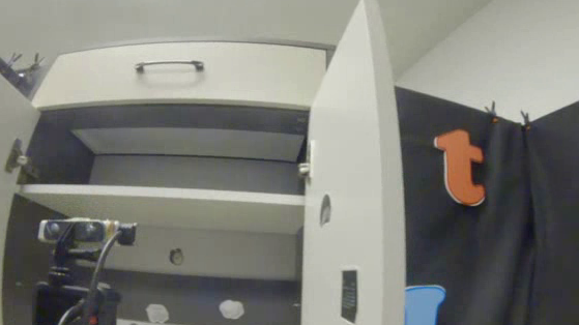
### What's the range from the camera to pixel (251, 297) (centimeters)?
68.3

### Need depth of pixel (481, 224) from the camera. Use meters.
0.854

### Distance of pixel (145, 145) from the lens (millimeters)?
649

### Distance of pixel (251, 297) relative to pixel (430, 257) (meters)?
0.505

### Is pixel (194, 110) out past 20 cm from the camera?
yes

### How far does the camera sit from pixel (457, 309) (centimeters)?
78.7

